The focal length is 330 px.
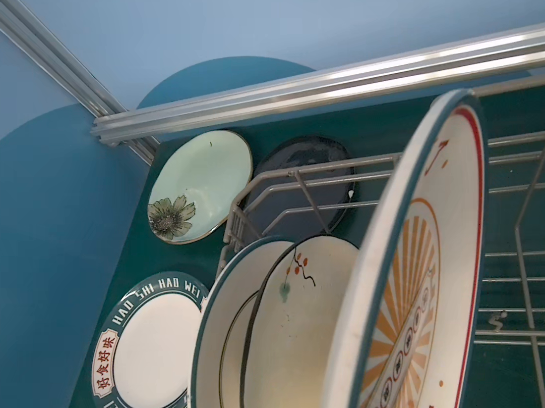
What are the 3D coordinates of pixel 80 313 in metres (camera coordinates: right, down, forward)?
(-0.308, 0.170, 0.564)

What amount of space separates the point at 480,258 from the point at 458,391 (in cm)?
7.4

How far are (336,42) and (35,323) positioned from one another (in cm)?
55.8

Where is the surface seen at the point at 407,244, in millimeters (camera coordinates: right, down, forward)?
(53, 16, 124)

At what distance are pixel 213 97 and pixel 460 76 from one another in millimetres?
344

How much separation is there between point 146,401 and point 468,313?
1.338 feet

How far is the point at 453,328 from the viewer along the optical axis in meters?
0.174

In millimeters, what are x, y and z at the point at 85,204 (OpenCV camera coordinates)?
(-308, 7, 606)

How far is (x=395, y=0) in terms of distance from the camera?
1.307ft

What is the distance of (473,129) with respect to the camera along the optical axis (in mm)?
132

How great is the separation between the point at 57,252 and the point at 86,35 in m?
0.299

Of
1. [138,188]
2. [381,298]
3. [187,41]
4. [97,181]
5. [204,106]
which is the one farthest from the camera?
[138,188]

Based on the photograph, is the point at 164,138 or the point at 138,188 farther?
the point at 138,188

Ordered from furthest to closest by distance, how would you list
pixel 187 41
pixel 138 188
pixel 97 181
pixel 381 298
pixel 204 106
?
pixel 138 188
pixel 97 181
pixel 204 106
pixel 187 41
pixel 381 298

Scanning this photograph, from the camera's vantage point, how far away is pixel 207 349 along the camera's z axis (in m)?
0.193

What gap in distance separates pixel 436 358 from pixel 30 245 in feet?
1.857

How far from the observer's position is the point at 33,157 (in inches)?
21.74

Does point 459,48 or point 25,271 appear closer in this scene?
point 459,48

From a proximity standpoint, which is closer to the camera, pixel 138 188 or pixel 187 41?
pixel 187 41

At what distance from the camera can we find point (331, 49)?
1.524 ft

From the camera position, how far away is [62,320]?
1.771ft

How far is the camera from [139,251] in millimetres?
568

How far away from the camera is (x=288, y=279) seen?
0.687 feet
